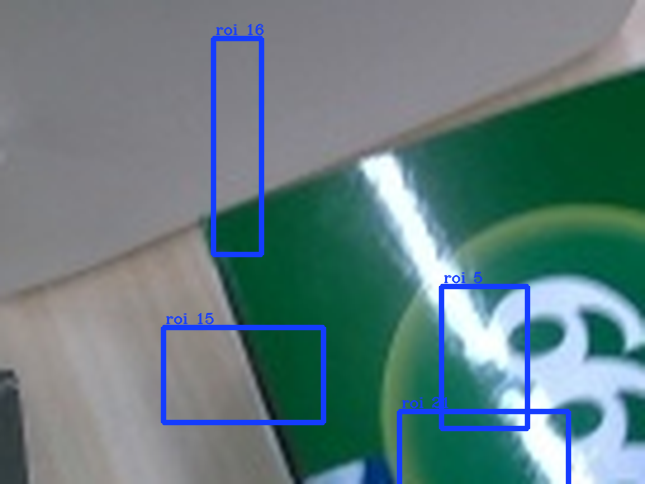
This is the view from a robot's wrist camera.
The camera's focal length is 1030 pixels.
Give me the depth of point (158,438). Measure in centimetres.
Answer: 20.1
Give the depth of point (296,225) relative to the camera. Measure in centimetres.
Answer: 13.6
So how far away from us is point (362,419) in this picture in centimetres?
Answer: 12.6
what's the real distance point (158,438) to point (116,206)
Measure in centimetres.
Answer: 4.7
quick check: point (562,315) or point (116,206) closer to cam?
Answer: point (562,315)
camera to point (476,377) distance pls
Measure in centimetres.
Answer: 12.8
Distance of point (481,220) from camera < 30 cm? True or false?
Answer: true
